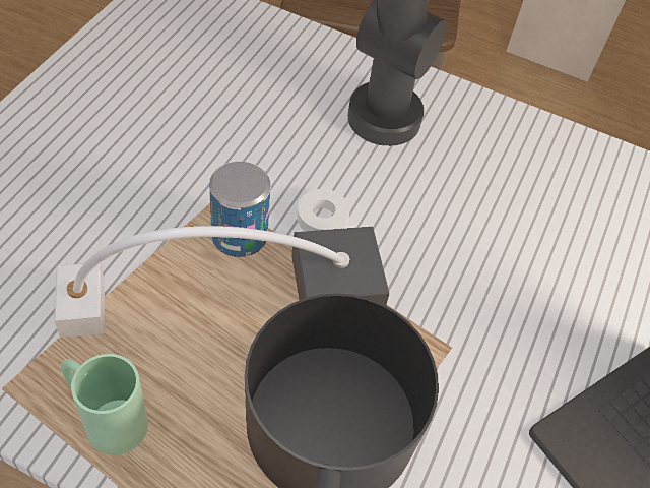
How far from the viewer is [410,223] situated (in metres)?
1.099

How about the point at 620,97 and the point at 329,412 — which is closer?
the point at 329,412

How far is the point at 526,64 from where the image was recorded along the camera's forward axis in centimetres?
262.7

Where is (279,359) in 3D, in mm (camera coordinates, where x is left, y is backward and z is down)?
(53, -939, 135)

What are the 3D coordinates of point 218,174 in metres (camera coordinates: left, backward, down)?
(0.129, -0.972, -0.085)

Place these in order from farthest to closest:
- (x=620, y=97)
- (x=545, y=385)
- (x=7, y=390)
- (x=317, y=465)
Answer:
1. (x=620, y=97)
2. (x=545, y=385)
3. (x=7, y=390)
4. (x=317, y=465)

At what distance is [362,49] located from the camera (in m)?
1.087

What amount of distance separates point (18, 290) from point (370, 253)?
43.4 centimetres

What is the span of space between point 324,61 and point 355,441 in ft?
2.111

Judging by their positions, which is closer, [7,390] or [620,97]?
[7,390]

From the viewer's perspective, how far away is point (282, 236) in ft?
2.809

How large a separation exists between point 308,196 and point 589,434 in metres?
0.463

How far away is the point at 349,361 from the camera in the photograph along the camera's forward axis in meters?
0.955

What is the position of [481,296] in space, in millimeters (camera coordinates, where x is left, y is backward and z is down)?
(-204, -1036, 68)

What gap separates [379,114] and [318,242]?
26.7 centimetres

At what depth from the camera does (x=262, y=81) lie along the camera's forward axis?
1240mm

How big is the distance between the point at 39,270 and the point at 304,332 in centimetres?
34.9

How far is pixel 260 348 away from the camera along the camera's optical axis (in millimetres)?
864

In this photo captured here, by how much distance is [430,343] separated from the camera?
3.231 ft

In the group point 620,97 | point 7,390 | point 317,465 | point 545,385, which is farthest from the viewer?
point 620,97

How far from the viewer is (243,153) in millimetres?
1148

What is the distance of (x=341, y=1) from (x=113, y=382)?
4.540ft
